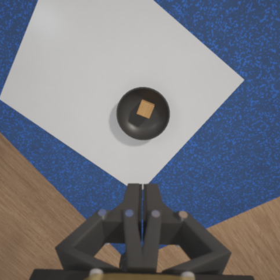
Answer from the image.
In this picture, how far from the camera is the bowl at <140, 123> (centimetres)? 36.7 cm
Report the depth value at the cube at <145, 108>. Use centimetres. 32.8 cm
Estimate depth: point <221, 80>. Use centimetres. 32.8 cm
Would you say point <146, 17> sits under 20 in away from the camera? Yes
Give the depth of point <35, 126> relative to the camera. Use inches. 15.6 in
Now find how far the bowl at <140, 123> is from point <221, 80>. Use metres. 0.180 m
